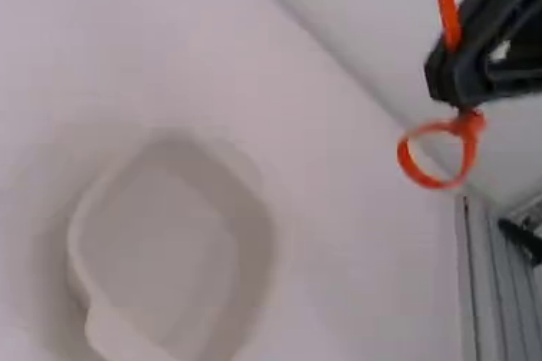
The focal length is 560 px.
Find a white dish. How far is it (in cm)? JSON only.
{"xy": [171, 262], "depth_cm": 40.8}
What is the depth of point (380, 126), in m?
0.856
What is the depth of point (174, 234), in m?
0.425
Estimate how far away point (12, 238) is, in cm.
33.9
